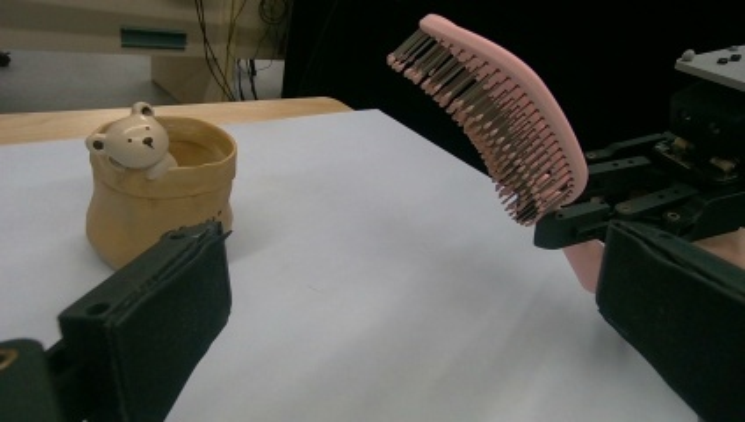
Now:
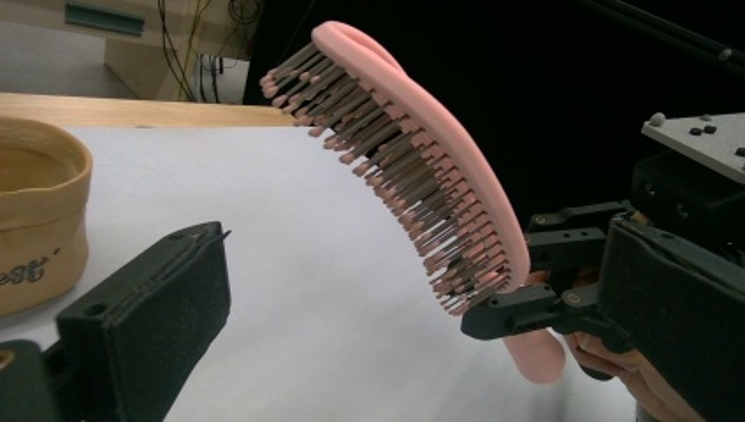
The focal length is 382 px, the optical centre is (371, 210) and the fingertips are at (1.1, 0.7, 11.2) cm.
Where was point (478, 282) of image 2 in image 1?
[546, 201]
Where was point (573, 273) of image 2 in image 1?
[623, 195]
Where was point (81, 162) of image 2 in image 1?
[227, 146]
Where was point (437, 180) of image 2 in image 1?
[516, 117]
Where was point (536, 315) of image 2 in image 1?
[595, 224]
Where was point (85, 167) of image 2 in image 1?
[232, 149]
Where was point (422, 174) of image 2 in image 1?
[503, 115]
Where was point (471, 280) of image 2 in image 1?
[541, 199]
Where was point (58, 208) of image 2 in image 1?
[222, 179]
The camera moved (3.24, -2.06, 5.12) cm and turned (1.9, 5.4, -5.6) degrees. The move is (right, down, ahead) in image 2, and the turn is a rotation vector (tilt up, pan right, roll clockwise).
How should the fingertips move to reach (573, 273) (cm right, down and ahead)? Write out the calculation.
In image 1: (623, 195)
Lens distortion: small
With the camera's turn undone = (623, 195) rotated by (-1.9, -5.4, 5.6) degrees = (574, 230)
Parallax in y = 230 - 273 = -43 px
Pixels from centre = 230 - 210 = 20 px
Depth = (focal length * move down - pixels from centre * move ahead) / parallax = (382 * (-2.06) - 20 * 5.12) / (-43) = (-786.92 - 102.4) / (-43) = -889.32 / (-43) = 20.7 cm
Right of the camera: about 11.1 cm
Down from the camera: about 3.5 cm
Offset = (right, down, depth) - fingertips = (11.1, 3.5, 20.7) - (1.1, 0.7, 11.2) = (10.0, 2.8, 9.5) cm
Between the fingers? no
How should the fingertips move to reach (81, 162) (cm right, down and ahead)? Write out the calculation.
In image 1: (227, 146)
Lens distortion: small
With the camera's turn undone = (227, 146) rotated by (-1.9, -5.4, 5.6) degrees = (192, 141)
Parallax in x = 192 - 81 = 111 px
Pixels from centre = 192 - 371 = -179 px
Depth = (focal length * move right - pixels from centre * move ahead) / parallax = (382 * 3.24 - (-179) * 5.12) / 111 = (1237.68 - (-916.48)) / 111 = 2154.16 / 111 = 19.4 cm
Right of the camera: about -14.9 cm
Down from the camera: about -2.5 cm
Offset = (right, down, depth) - fingertips = (-14.9, -2.5, 19.4) - (1.1, 0.7, 11.2) = (-16.0, -3.2, 8.2) cm
Between the fingers? no
